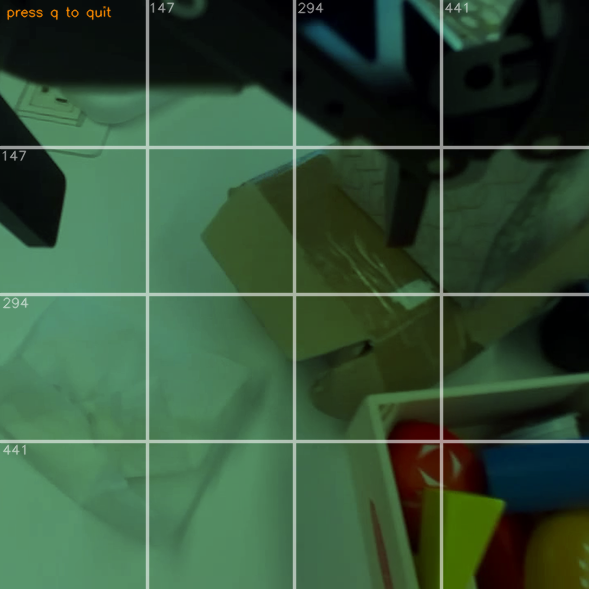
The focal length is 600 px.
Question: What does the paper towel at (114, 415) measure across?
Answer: around 8.4 cm

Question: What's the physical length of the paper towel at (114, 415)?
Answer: around 12.2 cm

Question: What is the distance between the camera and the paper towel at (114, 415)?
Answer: around 30.3 cm

